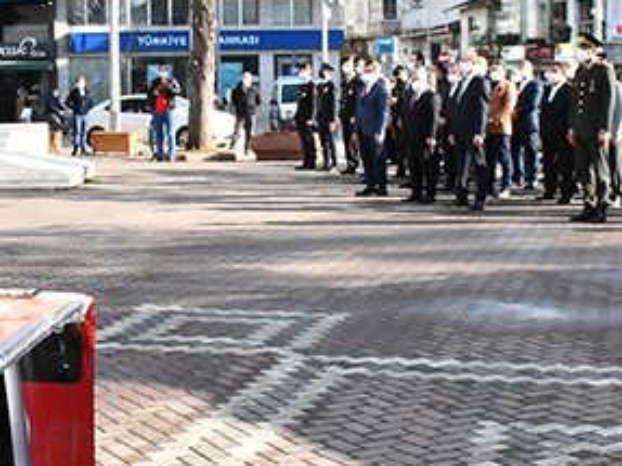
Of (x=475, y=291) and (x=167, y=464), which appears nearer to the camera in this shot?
(x=167, y=464)

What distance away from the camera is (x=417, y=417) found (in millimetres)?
7748

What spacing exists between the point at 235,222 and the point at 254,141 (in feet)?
56.4

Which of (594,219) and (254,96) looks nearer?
(594,219)

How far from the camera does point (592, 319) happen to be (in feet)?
35.9

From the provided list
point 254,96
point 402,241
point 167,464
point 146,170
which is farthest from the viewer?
point 254,96

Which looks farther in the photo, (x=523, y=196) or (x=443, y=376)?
(x=523, y=196)

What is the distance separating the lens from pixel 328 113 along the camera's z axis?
97.1 ft

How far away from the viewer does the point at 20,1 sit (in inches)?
2691

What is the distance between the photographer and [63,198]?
22494 mm

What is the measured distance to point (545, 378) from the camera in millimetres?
8757

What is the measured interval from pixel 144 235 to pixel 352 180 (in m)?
10.4

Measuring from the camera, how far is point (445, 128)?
70.0 ft

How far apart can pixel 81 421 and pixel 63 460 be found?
119 millimetres

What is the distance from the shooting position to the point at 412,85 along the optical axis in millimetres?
22406

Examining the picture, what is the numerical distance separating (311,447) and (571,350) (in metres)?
3.08

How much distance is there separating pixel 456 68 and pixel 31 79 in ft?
160

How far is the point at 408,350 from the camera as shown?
9.62 meters

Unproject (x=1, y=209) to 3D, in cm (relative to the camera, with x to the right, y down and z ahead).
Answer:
(-412, -32, 2019)

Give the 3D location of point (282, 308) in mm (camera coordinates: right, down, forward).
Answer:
(-211, 566, 11368)

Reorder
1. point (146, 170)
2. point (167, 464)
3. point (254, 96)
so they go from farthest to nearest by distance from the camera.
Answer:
point (254, 96) → point (146, 170) → point (167, 464)

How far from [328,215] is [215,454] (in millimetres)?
12436

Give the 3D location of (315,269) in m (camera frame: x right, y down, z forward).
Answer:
(0.04, 0.33, 13.65)
